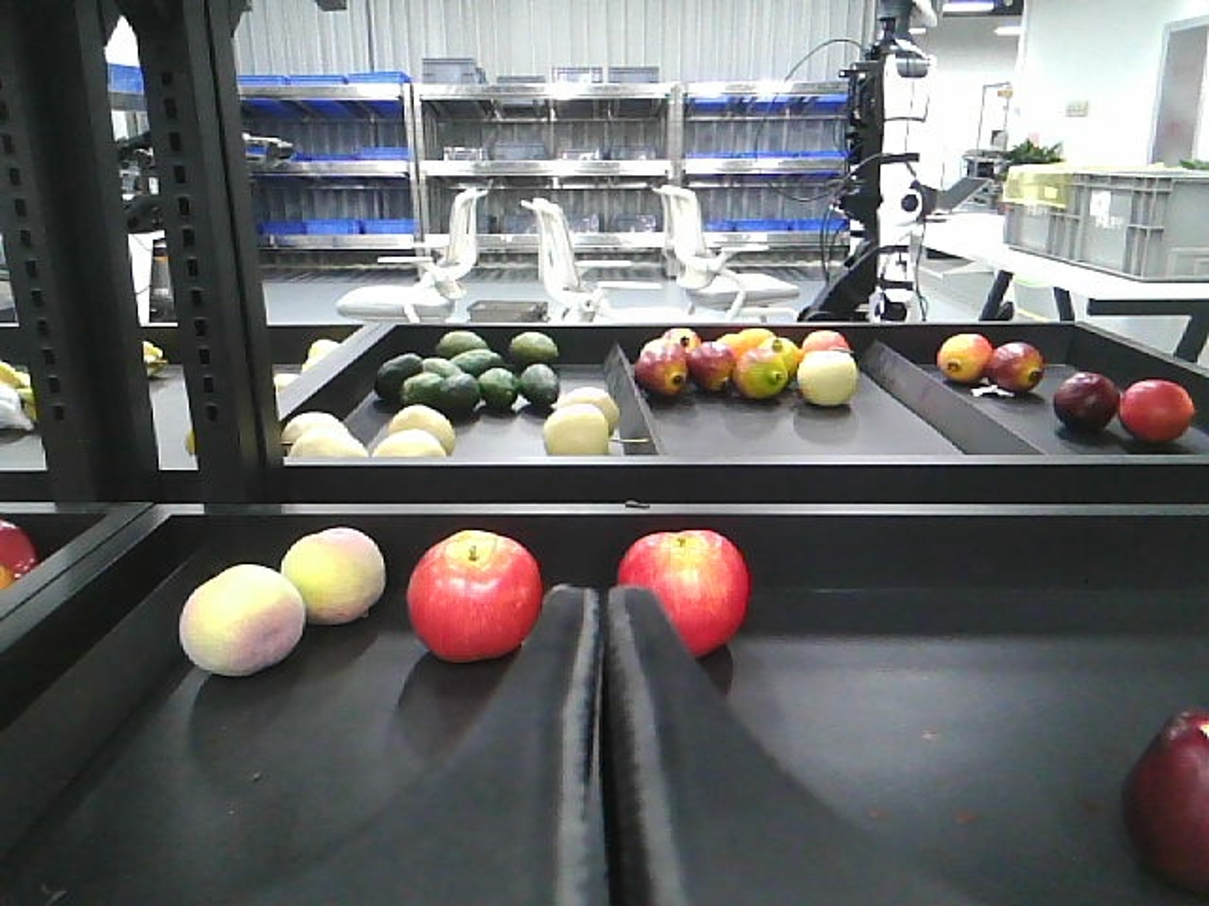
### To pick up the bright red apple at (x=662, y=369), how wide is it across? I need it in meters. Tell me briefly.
roughly 0.07 meters

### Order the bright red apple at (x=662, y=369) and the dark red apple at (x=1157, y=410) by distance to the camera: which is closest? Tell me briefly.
The dark red apple, it seems.

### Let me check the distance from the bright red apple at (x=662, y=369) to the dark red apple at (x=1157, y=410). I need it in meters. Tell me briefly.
Close to 0.62 meters.

